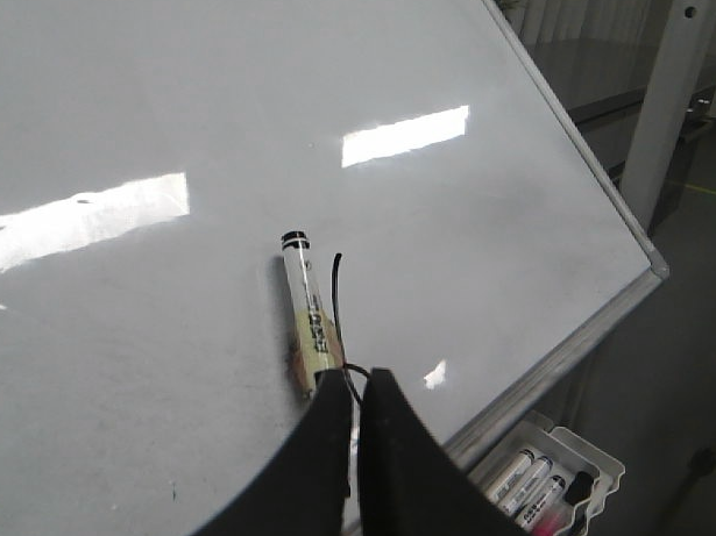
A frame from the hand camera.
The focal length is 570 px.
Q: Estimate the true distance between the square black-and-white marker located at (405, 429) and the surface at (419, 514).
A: not visible
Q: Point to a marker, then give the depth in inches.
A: (307, 312), 12 inches
